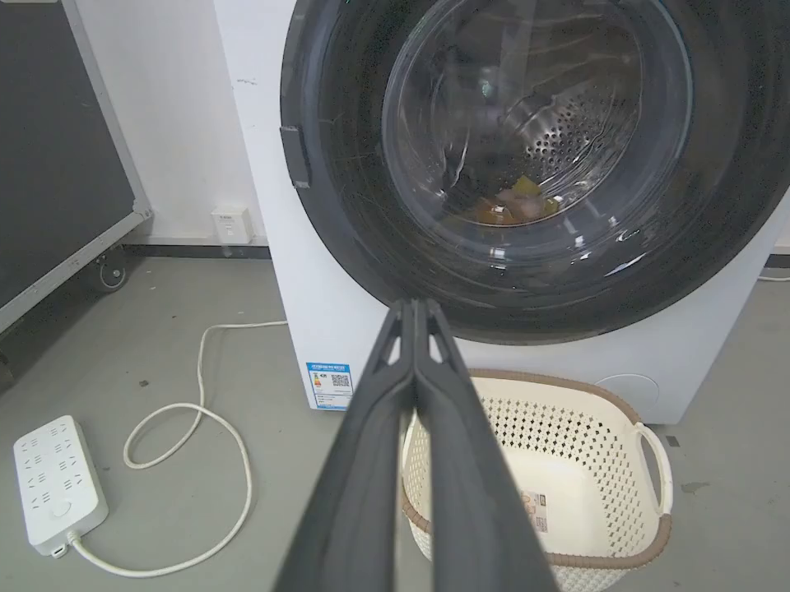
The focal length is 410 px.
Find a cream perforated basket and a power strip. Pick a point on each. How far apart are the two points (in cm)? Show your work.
Cream perforated basket: at (570, 430), depth ≈ 60.3 cm
Power strip: at (62, 496), depth ≈ 57.7 cm
Gap across the image ≈ 76.9 cm
Depth gap = 60.3 - 57.7 = 2.6 cm
Straight-line distance = sqrt(gap across the image^2 + depth gap^2) = sqrt(76.9^2 + 2.6^2) = 76.9 cm
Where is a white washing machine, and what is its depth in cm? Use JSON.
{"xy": [533, 159], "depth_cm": 46.5}
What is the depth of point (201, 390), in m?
0.771
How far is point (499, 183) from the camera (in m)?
0.483
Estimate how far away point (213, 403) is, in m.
0.756
